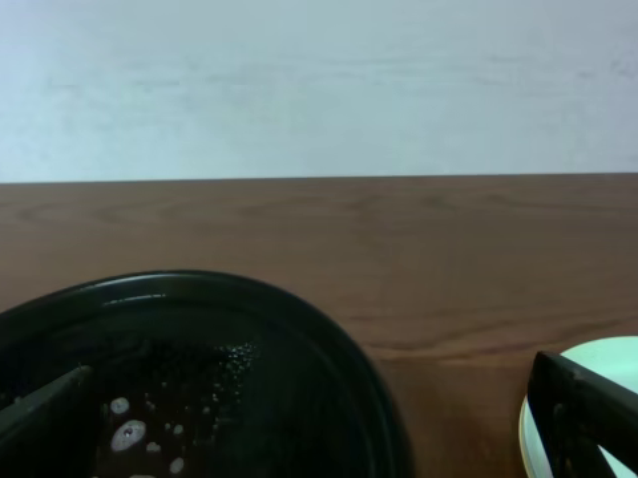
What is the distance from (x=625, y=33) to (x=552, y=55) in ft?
0.258

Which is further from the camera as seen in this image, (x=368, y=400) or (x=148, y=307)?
(x=148, y=307)

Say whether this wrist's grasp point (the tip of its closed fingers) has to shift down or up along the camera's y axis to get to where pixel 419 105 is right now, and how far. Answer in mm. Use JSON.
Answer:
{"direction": "up", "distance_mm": 207}

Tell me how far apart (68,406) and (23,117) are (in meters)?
0.650

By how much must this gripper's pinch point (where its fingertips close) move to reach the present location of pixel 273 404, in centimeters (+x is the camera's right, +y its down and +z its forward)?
(-2.7, 7.7, 19.3)

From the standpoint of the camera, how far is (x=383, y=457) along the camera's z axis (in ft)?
0.814

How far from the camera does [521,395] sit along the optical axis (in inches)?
11.59

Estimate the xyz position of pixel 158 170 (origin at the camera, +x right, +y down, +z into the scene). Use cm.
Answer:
(-23.2, -9.9, 61.5)

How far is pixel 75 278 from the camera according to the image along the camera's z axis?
42.6 centimetres

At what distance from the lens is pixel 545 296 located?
15.18 inches

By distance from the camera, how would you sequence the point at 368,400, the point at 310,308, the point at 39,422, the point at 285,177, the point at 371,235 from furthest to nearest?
1. the point at 285,177
2. the point at 371,235
3. the point at 310,308
4. the point at 368,400
5. the point at 39,422

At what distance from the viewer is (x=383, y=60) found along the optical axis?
533 mm

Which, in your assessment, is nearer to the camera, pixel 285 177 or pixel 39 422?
pixel 39 422

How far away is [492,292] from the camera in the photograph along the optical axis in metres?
0.391

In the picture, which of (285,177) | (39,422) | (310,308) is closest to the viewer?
(39,422)

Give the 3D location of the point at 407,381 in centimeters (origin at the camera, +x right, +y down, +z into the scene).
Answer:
(6.2, 10.1, 30.7)

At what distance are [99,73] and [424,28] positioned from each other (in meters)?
0.415

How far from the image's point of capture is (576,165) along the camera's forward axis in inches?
23.23

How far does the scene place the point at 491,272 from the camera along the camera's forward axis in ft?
1.370

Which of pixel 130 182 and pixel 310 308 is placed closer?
pixel 310 308

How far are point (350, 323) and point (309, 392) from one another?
0.266ft

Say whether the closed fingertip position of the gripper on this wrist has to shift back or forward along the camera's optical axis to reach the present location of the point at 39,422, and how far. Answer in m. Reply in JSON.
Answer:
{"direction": "back", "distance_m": 0.022}

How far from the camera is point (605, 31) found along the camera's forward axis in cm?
50.6

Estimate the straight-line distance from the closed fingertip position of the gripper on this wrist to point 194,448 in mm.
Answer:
205

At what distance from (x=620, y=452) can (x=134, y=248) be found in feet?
1.556

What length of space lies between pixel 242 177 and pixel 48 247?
10.34 inches

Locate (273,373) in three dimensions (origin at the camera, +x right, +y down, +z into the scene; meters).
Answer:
(-0.033, 0.097, 0.311)
